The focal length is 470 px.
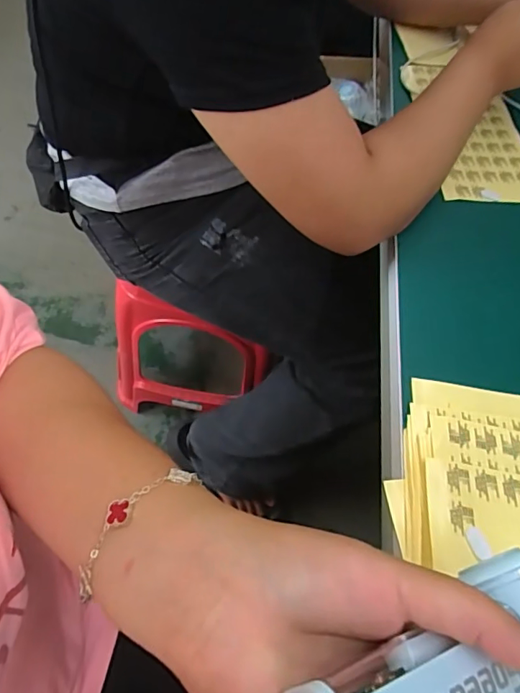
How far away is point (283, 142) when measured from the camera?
31.8cm

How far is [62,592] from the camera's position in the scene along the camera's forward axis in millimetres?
344

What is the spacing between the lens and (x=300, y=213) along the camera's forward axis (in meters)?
0.378

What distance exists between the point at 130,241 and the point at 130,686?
433mm

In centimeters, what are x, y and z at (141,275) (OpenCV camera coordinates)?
(-16.0, -9.8, 60.9)

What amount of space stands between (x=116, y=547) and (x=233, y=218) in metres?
0.436

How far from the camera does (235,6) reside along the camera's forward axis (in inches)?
10.74

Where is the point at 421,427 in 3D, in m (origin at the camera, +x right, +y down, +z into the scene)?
(0.107, 0.051, 0.330)

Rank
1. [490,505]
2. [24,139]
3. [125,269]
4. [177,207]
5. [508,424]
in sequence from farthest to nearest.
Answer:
[24,139] → [125,269] → [177,207] → [508,424] → [490,505]

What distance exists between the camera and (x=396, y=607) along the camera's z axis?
0.179 m

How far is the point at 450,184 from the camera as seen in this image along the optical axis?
44.0cm

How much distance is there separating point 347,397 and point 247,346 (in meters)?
0.196

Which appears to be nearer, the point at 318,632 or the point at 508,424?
the point at 318,632

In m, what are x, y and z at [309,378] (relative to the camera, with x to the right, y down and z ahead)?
(0.067, 0.039, 0.667)

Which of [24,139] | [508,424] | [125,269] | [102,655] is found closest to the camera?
[508,424]

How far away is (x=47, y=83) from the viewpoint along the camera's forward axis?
44.2 cm

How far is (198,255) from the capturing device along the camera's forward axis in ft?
1.839

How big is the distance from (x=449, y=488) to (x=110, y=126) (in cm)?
43.8

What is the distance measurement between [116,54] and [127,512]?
358mm

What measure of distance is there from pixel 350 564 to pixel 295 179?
26.5 centimetres

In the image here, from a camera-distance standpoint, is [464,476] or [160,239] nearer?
[464,476]

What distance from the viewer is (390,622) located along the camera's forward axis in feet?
0.590

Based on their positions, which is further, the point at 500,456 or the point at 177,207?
the point at 177,207
